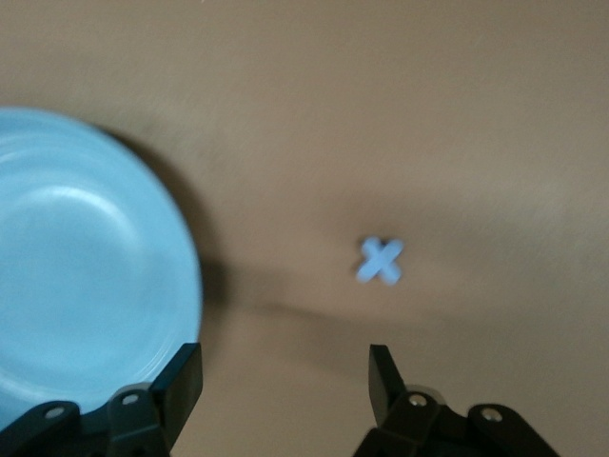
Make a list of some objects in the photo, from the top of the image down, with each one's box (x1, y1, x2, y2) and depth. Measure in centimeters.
1. blue plate: [0, 108, 202, 429]; 22.2 cm
2. blue x-shaped piece: [357, 237, 403, 285]; 21.3 cm

